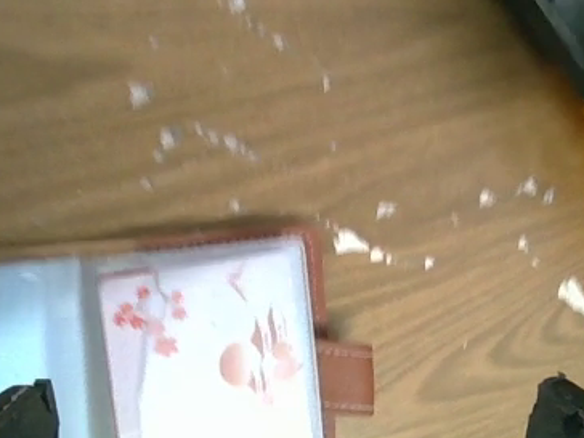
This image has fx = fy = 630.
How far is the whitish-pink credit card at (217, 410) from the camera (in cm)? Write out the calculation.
Real span: about 5.8 cm
Opposite edges: (115, 423), (319, 398)
Span in the image = sqrt((319 - 115)^2 + (423 - 398)^2) = 206 px
Distance = focal length * real span / span in the image = 630 * 5.8 / 206 = 17.7 cm
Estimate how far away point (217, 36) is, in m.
0.20
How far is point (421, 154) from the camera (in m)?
0.23
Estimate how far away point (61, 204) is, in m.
0.17
